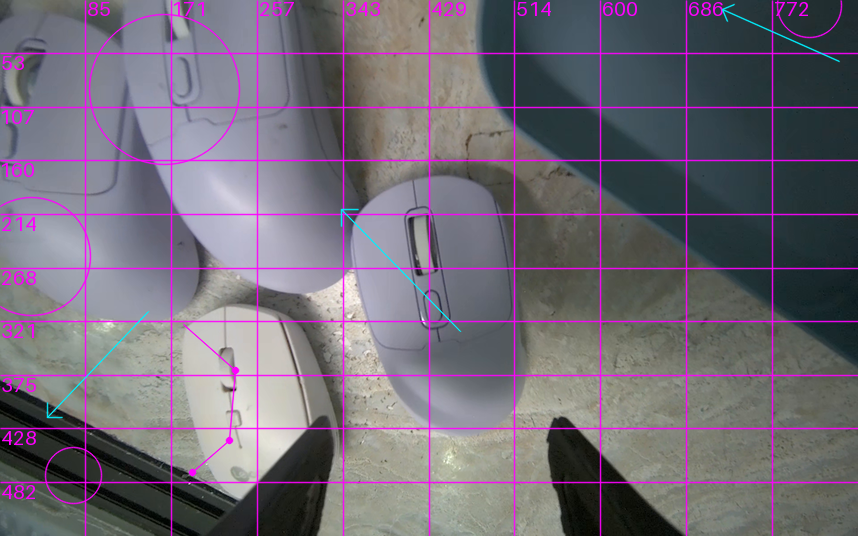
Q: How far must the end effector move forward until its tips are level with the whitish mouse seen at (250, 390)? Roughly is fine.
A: About 3 centimeters along the axis.
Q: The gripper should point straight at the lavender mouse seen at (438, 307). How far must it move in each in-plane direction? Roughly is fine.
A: Adjust 0 centimeters right and 3 centimeters up.
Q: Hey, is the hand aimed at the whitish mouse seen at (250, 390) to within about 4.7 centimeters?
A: no
